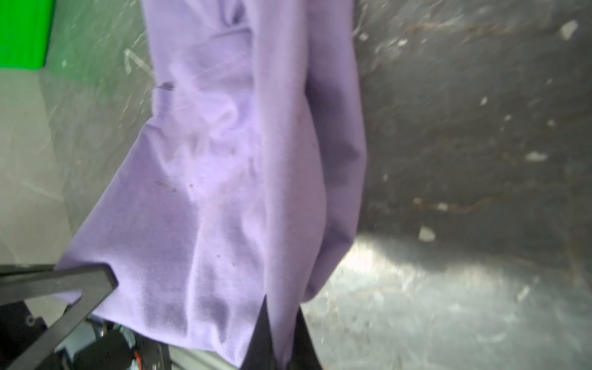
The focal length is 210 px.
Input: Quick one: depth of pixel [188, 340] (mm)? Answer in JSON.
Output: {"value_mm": 142}
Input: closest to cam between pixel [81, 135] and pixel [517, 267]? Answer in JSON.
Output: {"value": "pixel [517, 267]"}
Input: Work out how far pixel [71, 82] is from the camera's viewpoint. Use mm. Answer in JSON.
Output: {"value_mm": 337}
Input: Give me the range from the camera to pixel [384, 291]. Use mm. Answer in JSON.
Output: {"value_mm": 134}
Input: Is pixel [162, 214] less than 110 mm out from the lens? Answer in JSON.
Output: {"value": false}
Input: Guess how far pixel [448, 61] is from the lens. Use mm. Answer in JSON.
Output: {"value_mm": 103}
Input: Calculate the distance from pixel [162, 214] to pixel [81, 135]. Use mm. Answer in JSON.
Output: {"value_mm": 331}
